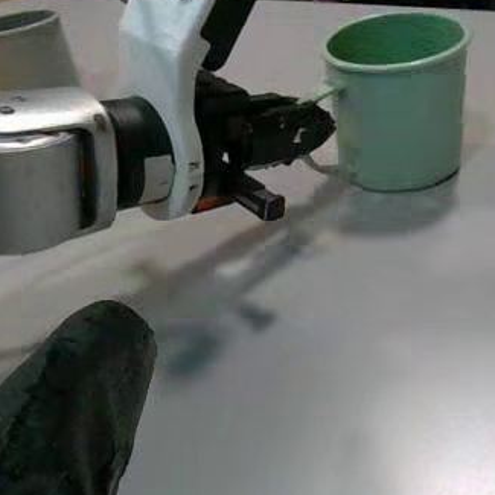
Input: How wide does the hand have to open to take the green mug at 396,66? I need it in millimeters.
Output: 72 millimeters.
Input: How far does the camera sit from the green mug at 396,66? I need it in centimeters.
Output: 31.6 centimeters.
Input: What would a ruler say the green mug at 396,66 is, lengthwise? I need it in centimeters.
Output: 11.2 centimeters.
